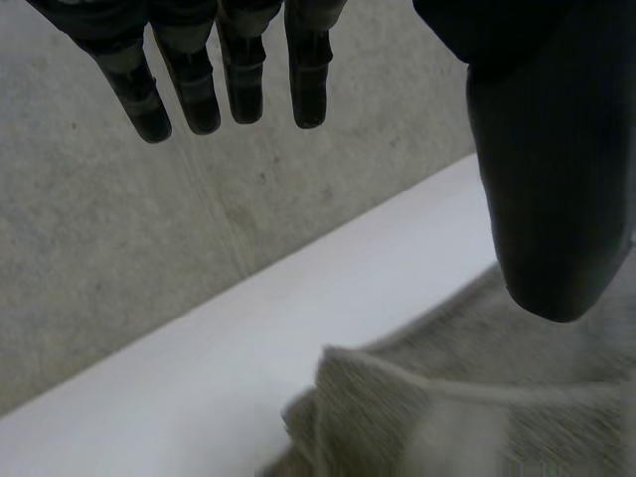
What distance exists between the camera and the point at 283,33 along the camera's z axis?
692 millimetres

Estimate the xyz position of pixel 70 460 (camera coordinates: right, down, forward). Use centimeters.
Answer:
(-22.7, 20.0, 35.2)

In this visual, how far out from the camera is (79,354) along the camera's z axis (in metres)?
0.56

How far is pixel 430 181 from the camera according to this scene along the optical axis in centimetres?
85.1

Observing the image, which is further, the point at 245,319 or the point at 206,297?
the point at 206,297

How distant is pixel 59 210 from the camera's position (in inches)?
21.04

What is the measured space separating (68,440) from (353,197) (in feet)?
1.95

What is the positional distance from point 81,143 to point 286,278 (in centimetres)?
35.0

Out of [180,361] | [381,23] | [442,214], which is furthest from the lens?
[381,23]

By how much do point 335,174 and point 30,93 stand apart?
0.49 m

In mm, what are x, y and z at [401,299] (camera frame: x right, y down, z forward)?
(90, 63, 423)

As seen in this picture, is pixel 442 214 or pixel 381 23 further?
pixel 381 23

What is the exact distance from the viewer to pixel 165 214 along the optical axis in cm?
60.8

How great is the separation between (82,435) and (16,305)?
0.24 m

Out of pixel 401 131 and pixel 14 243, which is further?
pixel 401 131

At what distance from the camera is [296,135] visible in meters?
0.72

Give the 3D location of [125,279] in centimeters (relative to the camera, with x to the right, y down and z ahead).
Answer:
(-29.0, 5.7, 58.3)

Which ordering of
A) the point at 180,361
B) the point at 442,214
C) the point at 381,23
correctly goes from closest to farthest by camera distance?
the point at 180,361 → the point at 442,214 → the point at 381,23

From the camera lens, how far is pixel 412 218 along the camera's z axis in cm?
66.3

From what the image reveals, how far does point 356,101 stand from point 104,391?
65.2 cm

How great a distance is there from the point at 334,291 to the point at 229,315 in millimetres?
163

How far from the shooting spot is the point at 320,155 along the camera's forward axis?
0.75 meters

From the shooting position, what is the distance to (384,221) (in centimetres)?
71.1
